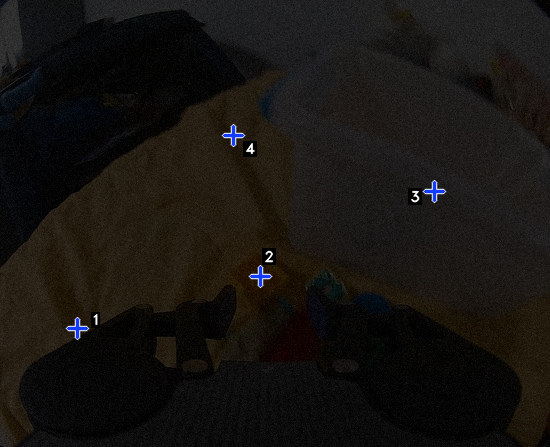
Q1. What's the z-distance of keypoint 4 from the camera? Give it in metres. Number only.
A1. 0.293

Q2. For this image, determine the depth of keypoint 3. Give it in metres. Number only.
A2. 0.097

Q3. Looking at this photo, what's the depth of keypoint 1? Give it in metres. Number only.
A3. 0.148

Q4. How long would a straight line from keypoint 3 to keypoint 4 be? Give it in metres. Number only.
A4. 0.250

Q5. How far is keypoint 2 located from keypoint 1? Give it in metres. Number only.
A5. 0.156

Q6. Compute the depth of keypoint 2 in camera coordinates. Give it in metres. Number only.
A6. 0.182

